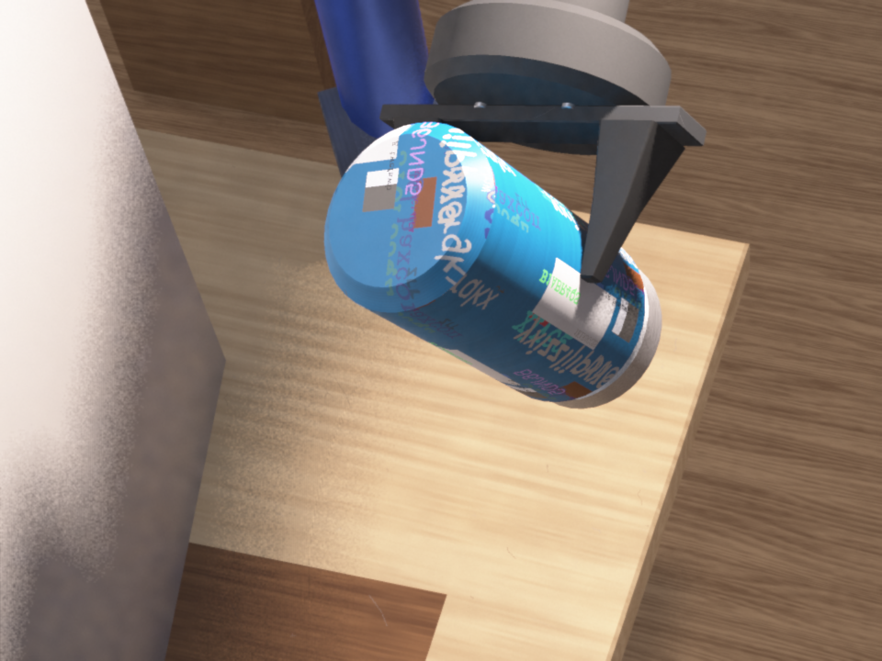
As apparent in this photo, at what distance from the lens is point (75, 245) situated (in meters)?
0.850

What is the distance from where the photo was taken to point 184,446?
1008mm

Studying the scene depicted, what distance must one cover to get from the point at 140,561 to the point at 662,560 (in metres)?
1.161

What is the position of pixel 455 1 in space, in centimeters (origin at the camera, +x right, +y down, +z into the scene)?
(1.9, -43.9, 256.1)

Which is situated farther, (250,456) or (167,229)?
(250,456)

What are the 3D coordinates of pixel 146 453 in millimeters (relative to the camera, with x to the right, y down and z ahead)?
(-145, 61, 947)

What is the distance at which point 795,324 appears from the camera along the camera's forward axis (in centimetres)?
218.1

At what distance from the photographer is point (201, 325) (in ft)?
3.405

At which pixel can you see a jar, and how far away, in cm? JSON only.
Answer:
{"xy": [487, 269], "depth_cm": 57.0}

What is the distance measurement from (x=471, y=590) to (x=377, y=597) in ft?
0.160

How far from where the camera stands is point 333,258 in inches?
23.07

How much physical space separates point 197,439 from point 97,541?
16.0 cm

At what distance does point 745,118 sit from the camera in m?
2.372

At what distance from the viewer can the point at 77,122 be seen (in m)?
0.851

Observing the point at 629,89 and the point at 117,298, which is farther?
the point at 117,298

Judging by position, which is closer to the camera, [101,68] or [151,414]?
[101,68]

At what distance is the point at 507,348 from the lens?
0.606 m

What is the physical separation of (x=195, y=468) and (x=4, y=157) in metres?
0.298
